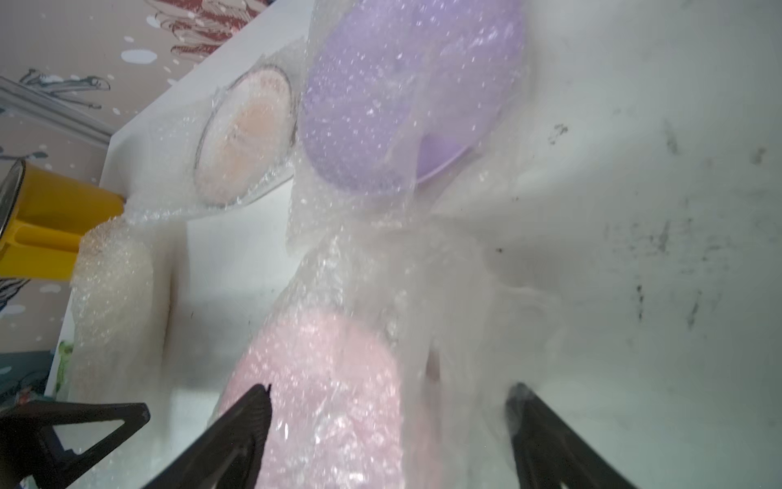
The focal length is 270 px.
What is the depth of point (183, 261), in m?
0.364
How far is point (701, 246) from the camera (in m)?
0.138
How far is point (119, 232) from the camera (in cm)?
36.7
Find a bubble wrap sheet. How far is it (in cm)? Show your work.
Location: (416, 70)
Endpoints: (297, 122), (518, 122)
Span in pixels = 518 - 297 = 221 px
True span ~ 19.2 cm
Distance = focal length * true span / span in pixels = 270 * 19.2 / 221 = 23.5 cm
